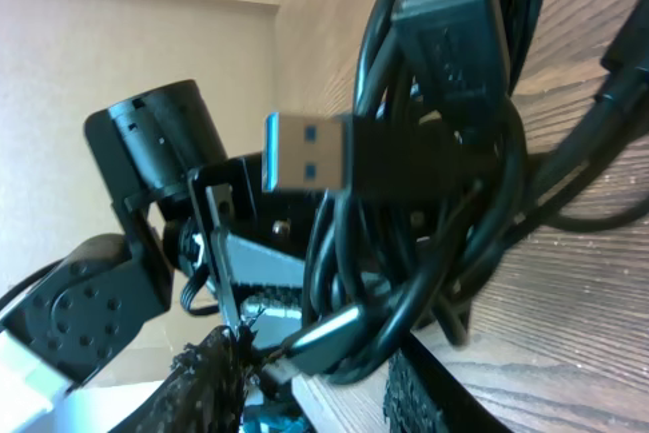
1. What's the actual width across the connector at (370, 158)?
15 millimetres
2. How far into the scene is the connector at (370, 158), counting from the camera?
82 millimetres
